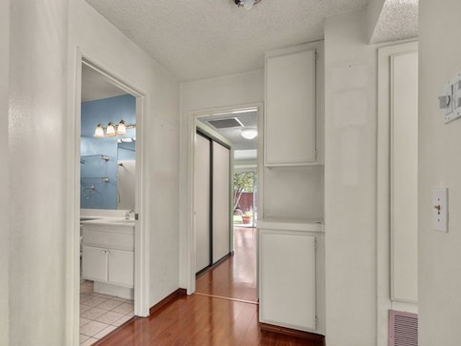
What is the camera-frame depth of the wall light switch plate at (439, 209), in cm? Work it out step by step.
Edges: (440, 187), (440, 231)
True size parallel to the image plane ≈ 12.8 cm
Apparent size = 231 − 187 = 44 px
Focal length ≈ 270 px
Distance = focal length × true size / apparent size = 270 × 12.8 / 44 = 78.5 cm
